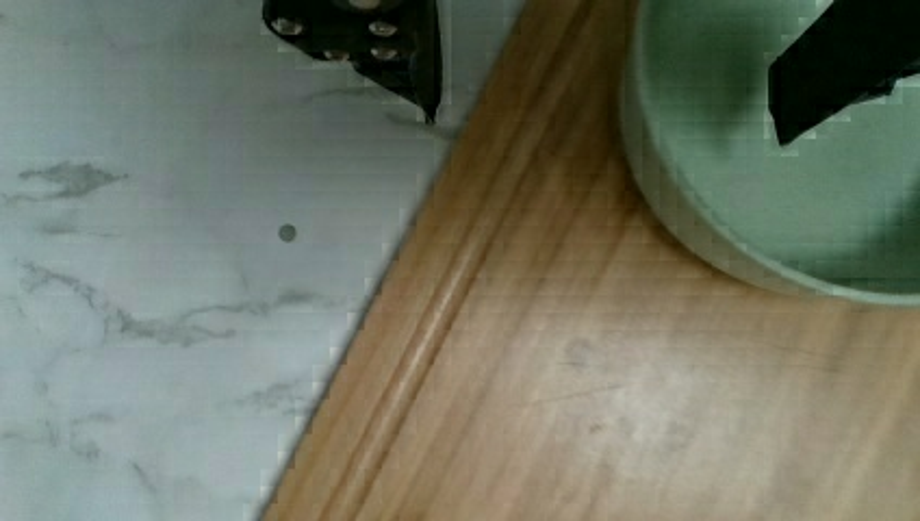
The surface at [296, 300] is 0 centimetres above the work surface.
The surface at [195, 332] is 0 centimetres above the work surface.
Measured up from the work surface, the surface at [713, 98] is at 2 centimetres.
